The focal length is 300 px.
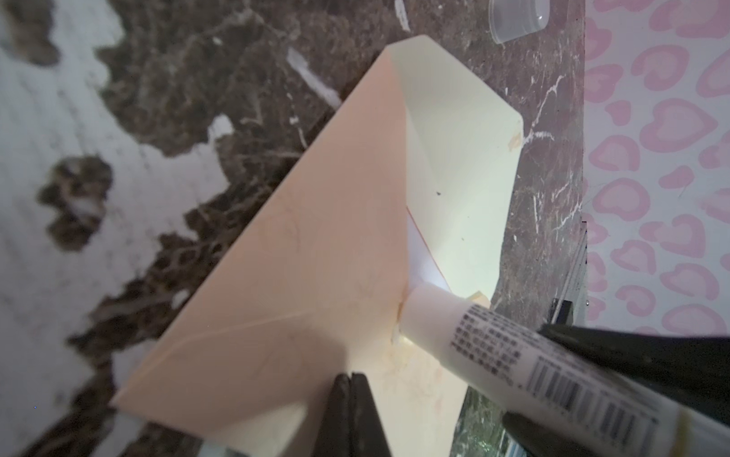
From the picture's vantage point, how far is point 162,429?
0.198 ft

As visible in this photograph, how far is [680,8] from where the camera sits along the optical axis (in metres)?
0.42

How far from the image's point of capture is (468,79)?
0.508 feet

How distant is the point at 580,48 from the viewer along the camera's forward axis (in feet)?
1.36

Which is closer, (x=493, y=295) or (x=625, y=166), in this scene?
(x=493, y=295)

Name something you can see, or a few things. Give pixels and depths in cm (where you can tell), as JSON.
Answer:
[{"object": "letter", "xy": [422, 256], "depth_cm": 13.0}, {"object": "white glue stick", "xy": [535, 359], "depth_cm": 9.2}, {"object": "clear plastic cap", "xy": [518, 8]}]

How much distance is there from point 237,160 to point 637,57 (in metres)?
0.62

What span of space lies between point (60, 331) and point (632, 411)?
0.397ft

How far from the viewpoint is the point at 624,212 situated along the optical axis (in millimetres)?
541

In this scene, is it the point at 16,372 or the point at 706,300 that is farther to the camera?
the point at 706,300

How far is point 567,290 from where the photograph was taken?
44.5 cm

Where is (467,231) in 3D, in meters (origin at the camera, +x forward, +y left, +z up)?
(0.164, -0.054, -0.001)

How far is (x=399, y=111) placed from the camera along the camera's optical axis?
0.11 metres

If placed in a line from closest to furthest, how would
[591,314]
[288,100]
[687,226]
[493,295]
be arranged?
[288,100], [493,295], [687,226], [591,314]

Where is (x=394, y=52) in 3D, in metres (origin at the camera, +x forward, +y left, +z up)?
(0.107, -0.010, 0.059)

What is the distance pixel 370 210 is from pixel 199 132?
56mm

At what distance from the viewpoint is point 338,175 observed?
9.0 cm

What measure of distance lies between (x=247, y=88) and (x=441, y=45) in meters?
0.10
